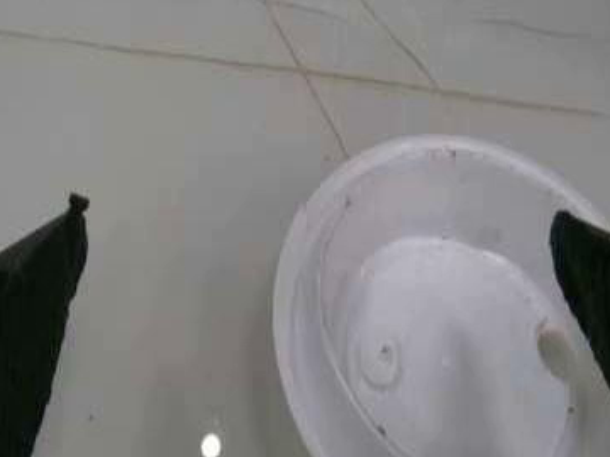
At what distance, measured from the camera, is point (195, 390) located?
0.137 metres

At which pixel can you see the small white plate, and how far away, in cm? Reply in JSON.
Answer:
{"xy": [453, 357], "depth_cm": 14.8}

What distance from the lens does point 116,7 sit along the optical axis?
208 millimetres

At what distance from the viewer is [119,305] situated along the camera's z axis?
0.146 meters

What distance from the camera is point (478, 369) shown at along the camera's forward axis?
0.147 m

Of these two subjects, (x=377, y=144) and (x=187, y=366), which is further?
(x=377, y=144)

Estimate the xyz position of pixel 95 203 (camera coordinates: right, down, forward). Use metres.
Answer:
(-0.064, -0.006, 0.162)

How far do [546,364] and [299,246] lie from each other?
0.227ft

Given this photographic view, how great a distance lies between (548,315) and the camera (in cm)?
15.6

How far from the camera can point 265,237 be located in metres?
0.161

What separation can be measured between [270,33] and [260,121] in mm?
36

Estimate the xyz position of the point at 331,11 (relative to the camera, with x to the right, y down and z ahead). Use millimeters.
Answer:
(10, -65, 217)

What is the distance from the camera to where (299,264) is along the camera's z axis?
0.152 m

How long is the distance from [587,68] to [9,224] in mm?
205

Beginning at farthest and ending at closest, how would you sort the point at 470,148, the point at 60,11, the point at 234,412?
the point at 60,11 > the point at 470,148 > the point at 234,412

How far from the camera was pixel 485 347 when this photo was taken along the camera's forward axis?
0.492 feet

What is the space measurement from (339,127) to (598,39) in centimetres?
11.2

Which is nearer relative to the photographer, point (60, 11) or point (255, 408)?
point (255, 408)
